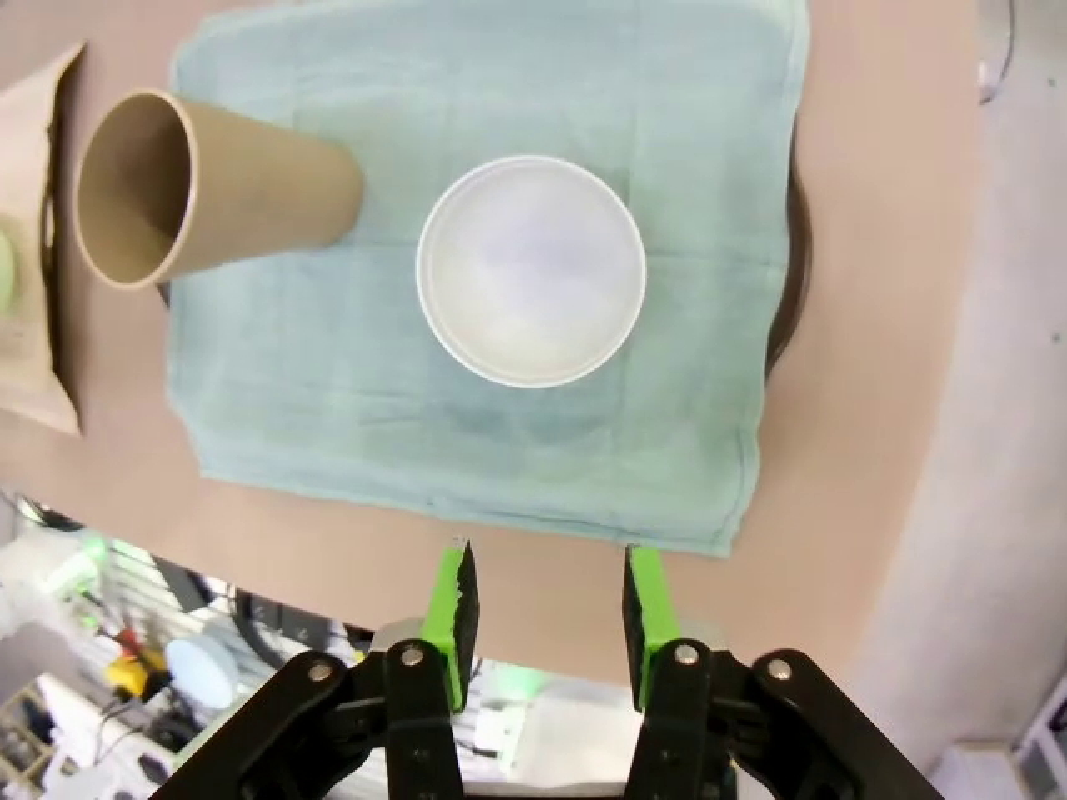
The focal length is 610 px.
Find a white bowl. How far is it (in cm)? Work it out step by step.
Position in the image: (530, 254)
Edges: (530, 157), (530, 387)
Span in the image = 387 - 157 = 230 px
Actual span ~ 11.6 cm
Distance = focal length * actual span / span in the image = 610 * 11.6 / 230 = 30.8 cm
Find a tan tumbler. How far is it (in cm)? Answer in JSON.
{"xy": [187, 220], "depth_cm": 19.5}
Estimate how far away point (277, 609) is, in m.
0.64
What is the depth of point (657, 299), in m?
0.33
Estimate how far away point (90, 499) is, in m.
0.49
